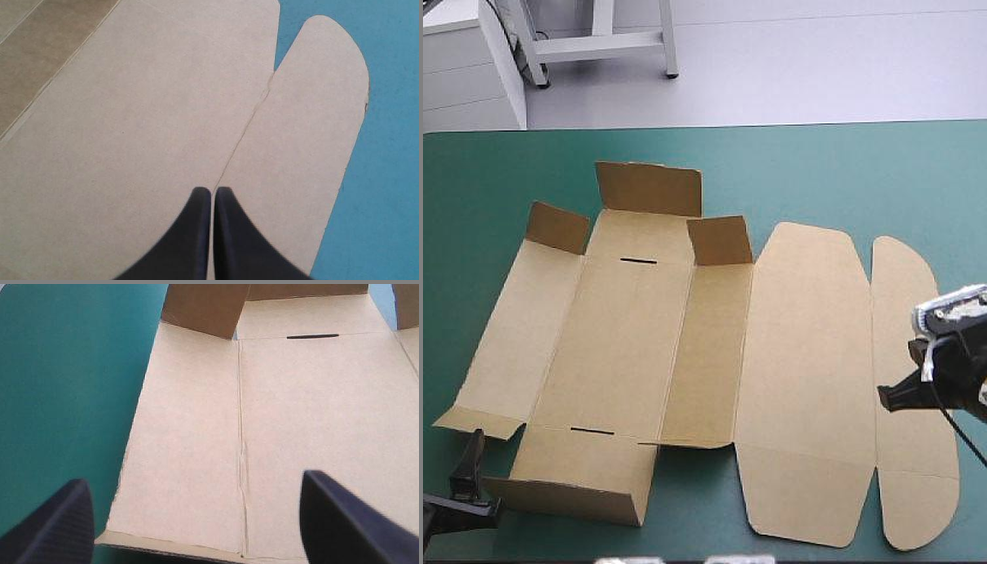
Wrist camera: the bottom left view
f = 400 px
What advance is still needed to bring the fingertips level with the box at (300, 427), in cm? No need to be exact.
24 cm.

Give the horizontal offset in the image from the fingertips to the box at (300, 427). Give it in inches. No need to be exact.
4 in right.

